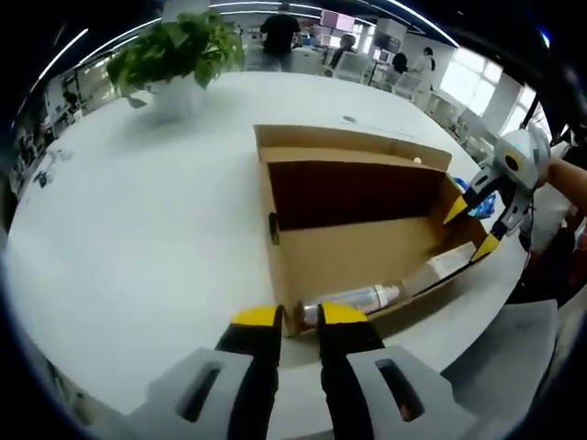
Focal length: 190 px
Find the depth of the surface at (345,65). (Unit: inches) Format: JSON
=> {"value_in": 73.4}
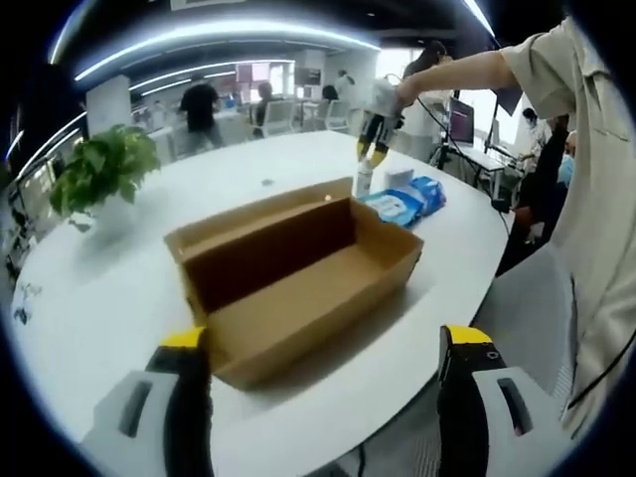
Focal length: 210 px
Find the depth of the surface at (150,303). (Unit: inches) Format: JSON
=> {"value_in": 9.8}
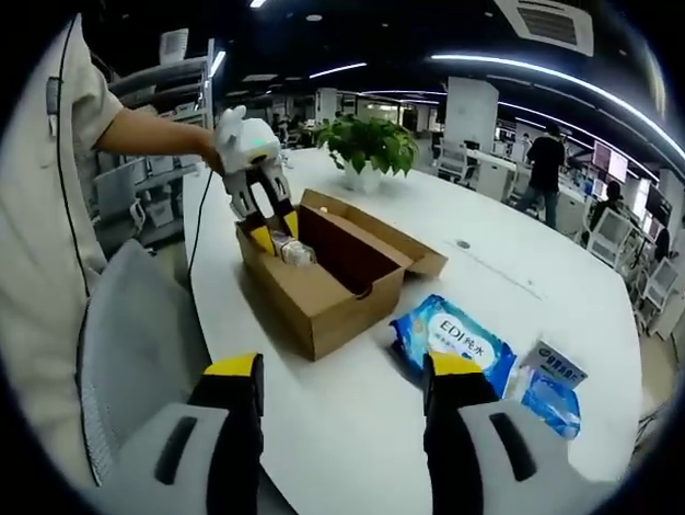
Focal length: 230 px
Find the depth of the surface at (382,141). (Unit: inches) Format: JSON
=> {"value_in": 27.5}
